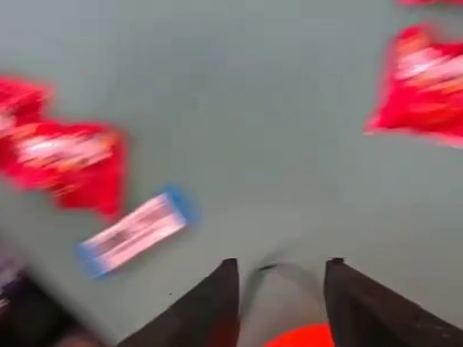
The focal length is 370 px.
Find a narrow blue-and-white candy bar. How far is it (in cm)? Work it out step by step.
Location: (165, 215)
Opposite edges: (126, 215), (146, 249)
Apparent size = sqrt((146 - 126)^2 + (249 - 215)^2) = 39 px
Real size: about 3.1 cm
Depth = focal length * real size / apparent size = 370 * 3.1 / 39 = 29.4 cm
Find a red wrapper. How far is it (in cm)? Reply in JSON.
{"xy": [448, 78], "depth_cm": 25.0}
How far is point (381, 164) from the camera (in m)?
0.271
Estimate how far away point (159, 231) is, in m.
0.291
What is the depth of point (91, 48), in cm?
26.1
